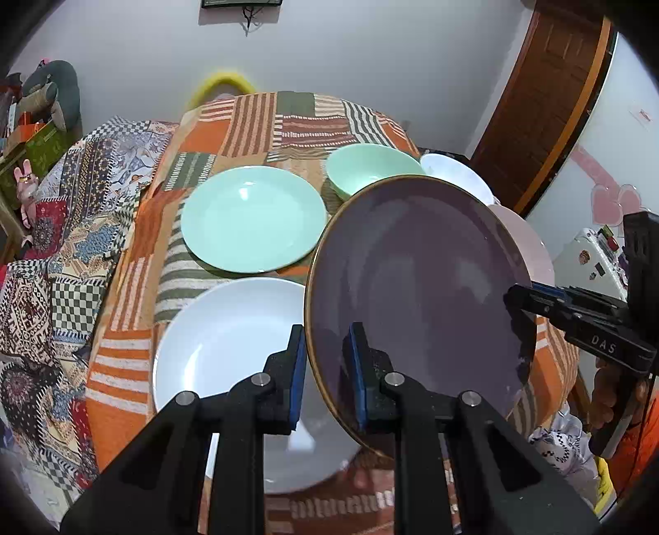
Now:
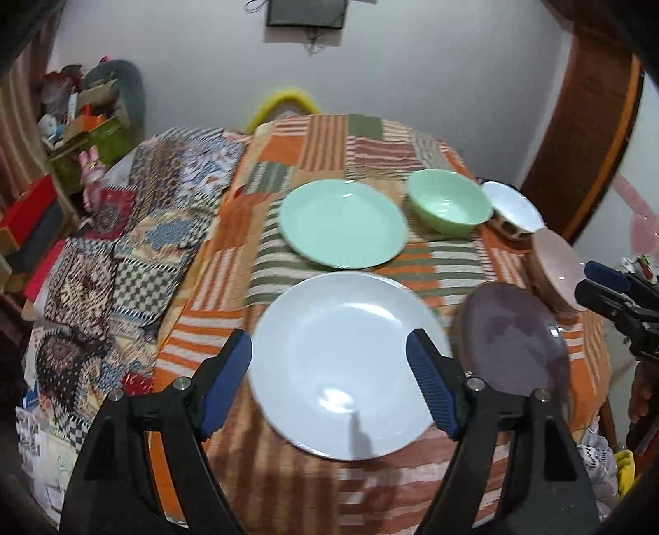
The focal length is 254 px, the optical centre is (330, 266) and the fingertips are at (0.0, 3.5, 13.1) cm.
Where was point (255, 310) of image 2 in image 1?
[159, 329]
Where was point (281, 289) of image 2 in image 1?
[181, 304]
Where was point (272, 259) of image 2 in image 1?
[175, 269]
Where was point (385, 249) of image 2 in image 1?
[301, 242]
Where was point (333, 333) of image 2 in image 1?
[236, 352]
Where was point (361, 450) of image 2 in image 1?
[287, 478]
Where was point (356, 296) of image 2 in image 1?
[258, 306]
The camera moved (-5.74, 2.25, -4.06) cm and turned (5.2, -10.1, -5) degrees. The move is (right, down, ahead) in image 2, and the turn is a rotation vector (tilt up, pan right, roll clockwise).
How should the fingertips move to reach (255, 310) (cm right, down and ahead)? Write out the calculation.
Same point in image 1: (159, 329)
Lens distortion: too large to triangulate
Estimated depth ≈ 27.5 cm
Right of the camera ≈ -8.5 cm
Down from the camera ≈ 5.0 cm
From the fingertips = (right, down, depth) - fingertips = (-8.5, 5.0, 27.5) - (0.0, 3.5, 13.1) = (-8.5, 1.5, 14.4) cm
Between the fingers? no
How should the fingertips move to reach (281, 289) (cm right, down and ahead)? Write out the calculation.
Same point in image 1: (181, 304)
Lens distortion: too large to triangulate
Estimated depth ≈ 28.9 cm
Right of the camera ≈ -5.8 cm
Down from the camera ≈ 2.7 cm
From the fingertips = (right, down, depth) - fingertips = (-5.8, 2.7, 28.9) - (0.0, 3.5, 13.1) = (-5.8, -0.8, 15.8) cm
Between the fingers? no
